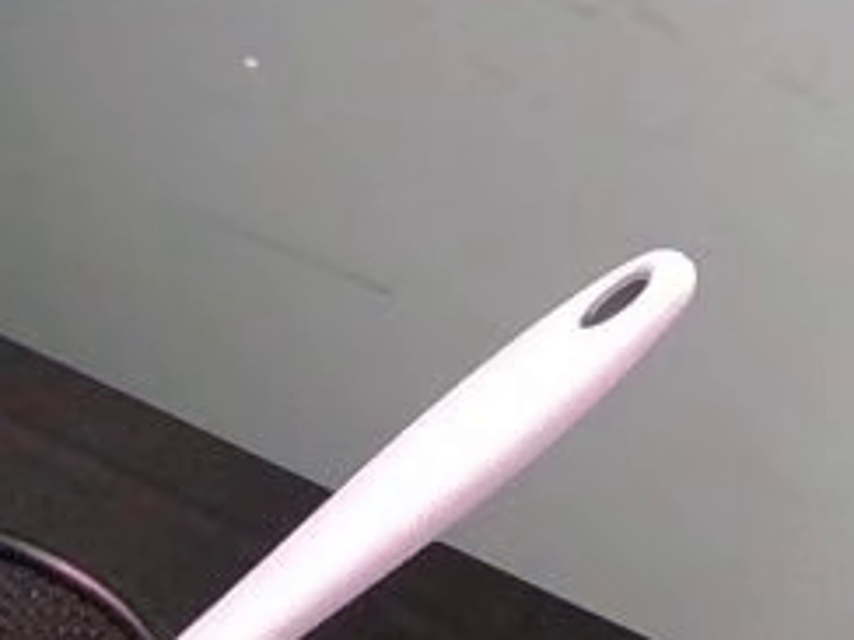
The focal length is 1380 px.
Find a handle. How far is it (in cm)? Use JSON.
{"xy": [516, 403], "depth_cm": 17.7}
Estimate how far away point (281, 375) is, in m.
0.801
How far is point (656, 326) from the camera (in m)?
0.178
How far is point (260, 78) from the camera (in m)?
0.739
